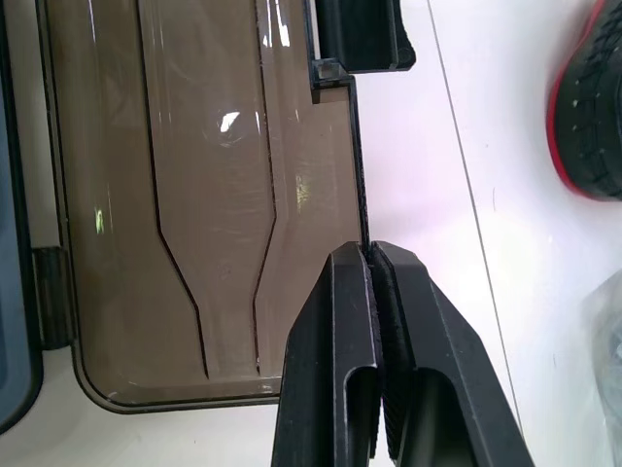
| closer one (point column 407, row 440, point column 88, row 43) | point column 407, row 440 |
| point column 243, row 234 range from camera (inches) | 5 |
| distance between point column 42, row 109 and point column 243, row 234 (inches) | 3 |
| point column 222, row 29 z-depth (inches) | 5 |
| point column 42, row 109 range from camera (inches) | 5 |
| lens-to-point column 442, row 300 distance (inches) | 3 |
